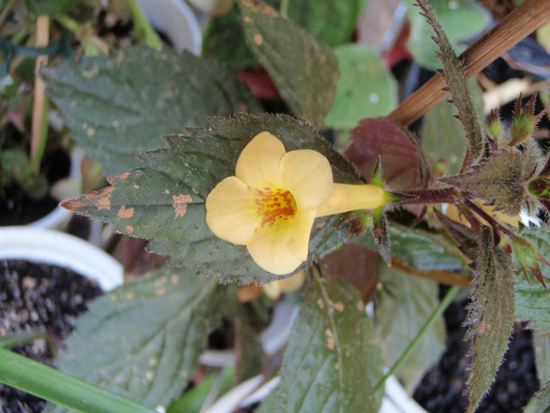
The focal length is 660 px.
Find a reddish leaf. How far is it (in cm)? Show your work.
Position in the image: (388, 152)
Opposite edges: (355, 128), (423, 180)
Span in pixels = sqrt((423 - 355)^2 + (180 - 128)^2) = 86 px
True span ≈ 1.8 cm
Distance = focal length * true span / span in pixels = 660 * 1.8 / 86 = 13.8 cm
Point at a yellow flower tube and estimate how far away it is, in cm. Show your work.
Position in the image: (280, 201)
Opposite edges: (206, 219), (380, 187)
Span in pixels = sqrt((380 - 206)^2 + (219 - 187)^2) = 177 px
True span ≈ 3.0 cm
Distance = focal length * true span / span in pixels = 660 * 3.0 / 177 = 11.2 cm
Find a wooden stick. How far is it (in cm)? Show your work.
Position in the image: (38, 93)
Opposite edges: (35, 171), (43, 16)
Span in pixels = sqrt((43 - 35)^2 + (171 - 16)^2) = 155 px
True span ≈ 4.2 cm
Distance = focal length * true span / span in pixels = 660 * 4.2 / 155 = 17.9 cm
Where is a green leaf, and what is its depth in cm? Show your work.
Position in the image: (188, 187)
Opposite edges: (66, 206), (353, 168)
Span in pixels = sqrt((353 - 66)^2 + (206 - 168)^2) = 290 px
True span ≈ 5.2 cm
Distance = focal length * true span / span in pixels = 660 * 5.2 / 290 = 11.8 cm
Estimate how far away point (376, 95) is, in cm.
20.7
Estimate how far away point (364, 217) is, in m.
0.123
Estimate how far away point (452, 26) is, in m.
0.202
